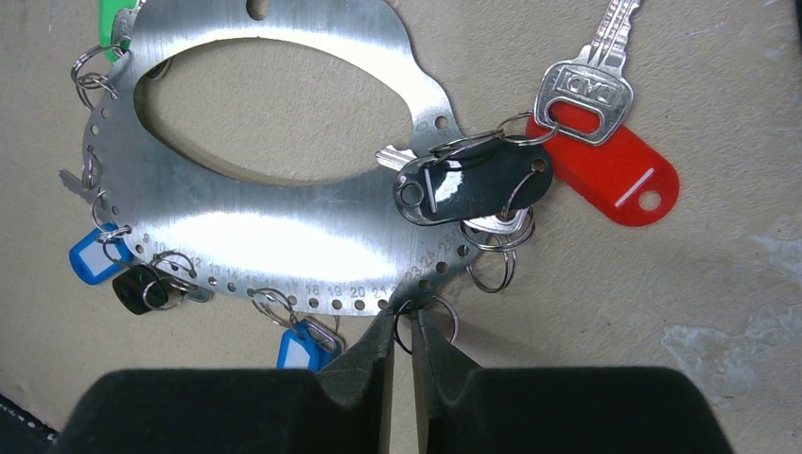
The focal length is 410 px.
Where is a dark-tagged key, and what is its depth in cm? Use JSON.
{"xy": [458, 189], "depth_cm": 12.5}
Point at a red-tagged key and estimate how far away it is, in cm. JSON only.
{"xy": [619, 170], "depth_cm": 11.9}
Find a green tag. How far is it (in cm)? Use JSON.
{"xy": [107, 21], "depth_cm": 16.1}
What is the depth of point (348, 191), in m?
0.149
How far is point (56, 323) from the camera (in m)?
0.236
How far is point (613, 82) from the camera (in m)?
0.116
